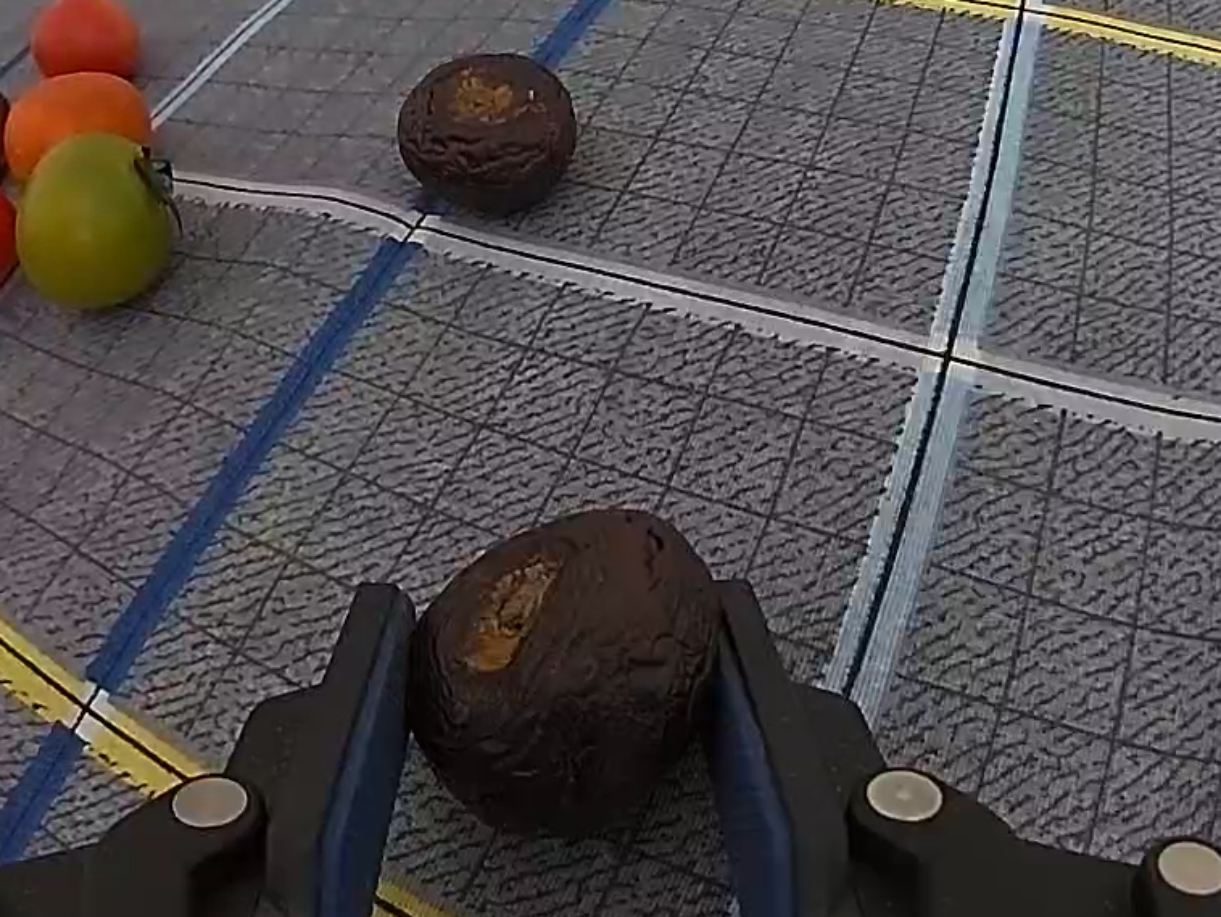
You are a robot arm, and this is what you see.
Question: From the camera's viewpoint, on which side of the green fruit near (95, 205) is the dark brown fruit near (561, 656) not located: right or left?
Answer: left

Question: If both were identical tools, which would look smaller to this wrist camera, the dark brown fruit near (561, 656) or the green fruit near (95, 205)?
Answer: the green fruit

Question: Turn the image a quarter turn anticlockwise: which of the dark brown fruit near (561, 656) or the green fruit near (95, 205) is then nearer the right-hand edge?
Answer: the dark brown fruit

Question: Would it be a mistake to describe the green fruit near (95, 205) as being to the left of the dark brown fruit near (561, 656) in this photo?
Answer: no

